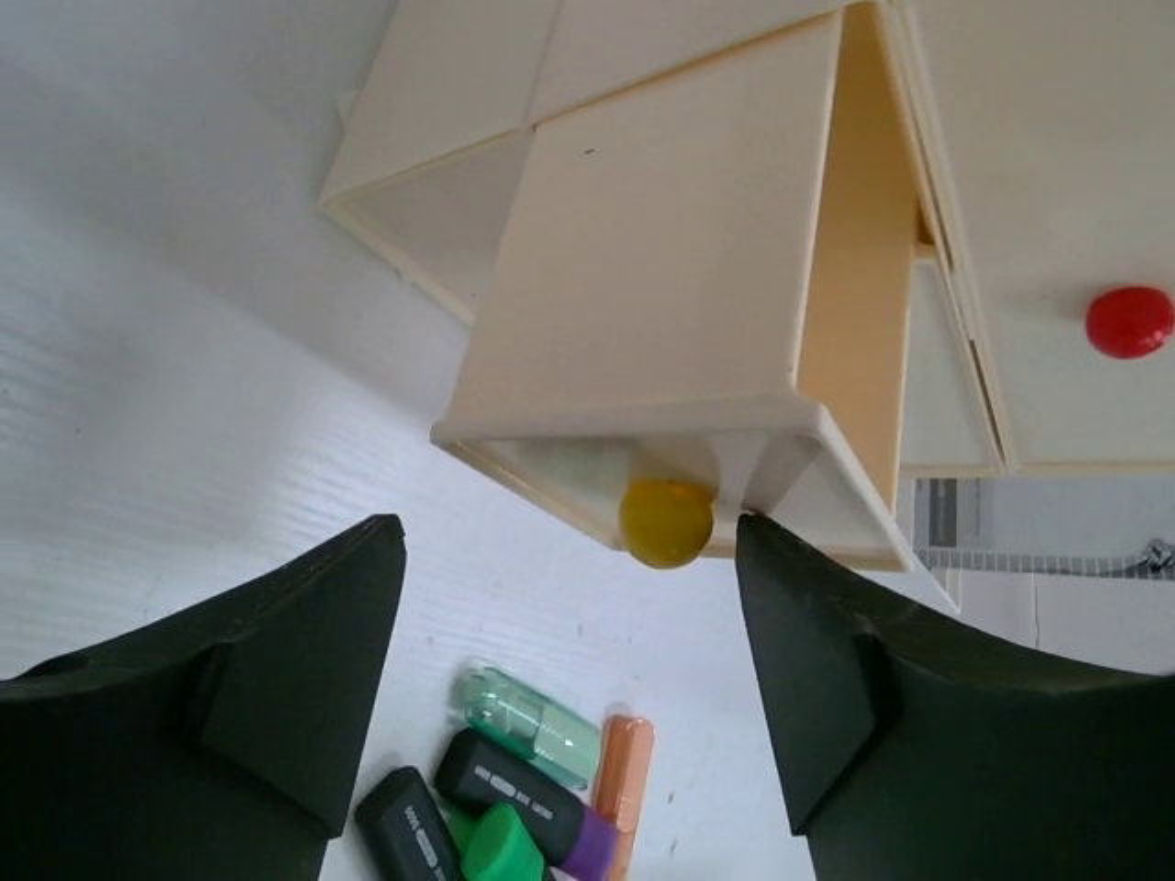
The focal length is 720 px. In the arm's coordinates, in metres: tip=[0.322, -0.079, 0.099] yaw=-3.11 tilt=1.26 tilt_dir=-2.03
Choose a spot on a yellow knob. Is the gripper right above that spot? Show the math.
Yellow knob: pixel (667, 514)
Where the gripper would land: (564, 528)
Error right in the image ≈ 0.001 m
Error up in the image ≈ 0.002 m
Image right, in the arm's axes = (cos(yaw), sin(yaw)) = (cos(-3.11), sin(-3.11)) = (-1.000, -0.032)
Image up, in the arm's axes = (-sin(yaw), cos(yaw)) = (0.032, -1.000)
Move = error right · image right + error up · image up = 0.001 · (-1.000, -0.032) + 0.002 · (0.032, -1.000) = (-0.001, -0.002) m
New position = tip + move = (0.322, -0.079) + (-0.001, -0.002) = (0.321, -0.081) m
Distance to move = √((-0.001)² + (-0.002)²) = 0.002 m
Lined up (within 0.02 m)? 0.002 < 0.02, so yes
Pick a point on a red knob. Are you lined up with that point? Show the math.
Red knob: pixel (1128, 320)
Where the gripper would land: (564, 528)
Error right in the image ≈ 0.101 m
Error up in the image ≈ 0.051 m
Image right, in the arm's axes = (cos(yaw), sin(yaw)) = (cos(-3.11), sin(-3.11)) = (-1.000, -0.032)
Image up, in the arm's axes = (-sin(yaw), cos(yaw)) = (0.032, -1.000)
Move = error right · image right + error up · image up = 0.101 · (-1.000, -0.032) + 0.051 · (0.032, -1.000) = (-0.099, -0.054) m
New position = tip + move = (0.322, -0.079) + (-0.099, -0.054) = (0.223, -0.133) m
Distance to move = √((-0.099)² + (-0.054)²) = 0.113 m
Lined up (within 0.02 m)? 0.113 ≥ 0.02, so no
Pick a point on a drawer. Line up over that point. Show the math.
Drawer: pixel (691, 320)
Where the gripper would land: (564, 528)
Error right in the image ≈ -0.019 m (measured parallel to the ground, though from here the point appears right of the landing spot)
Error up in the image ≈ 0.033 m
Image right, in the arm's axes = (cos(yaw), sin(yaw)) = (cos(-3.11), sin(-3.11)) = (-1.000, -0.032)
Image up, in the arm's axes = (-sin(yaw), cos(yaw)) = (0.032, -1.000)
Move = error right · image right + error up · image up = -0.019 · (-1.000, -0.032) + 0.033 · (0.032, -1.000) = (0.020, -0.032) m
New position = tip + move = (0.322, -0.079) + (0.020, -0.032) = (0.342, -0.111) m
Distance to move = √(0.020² + (-0.032)²) = 0.038 m
Lined up to begin with (within 0.02 m)? 0.038 ≥ 0.02, so no
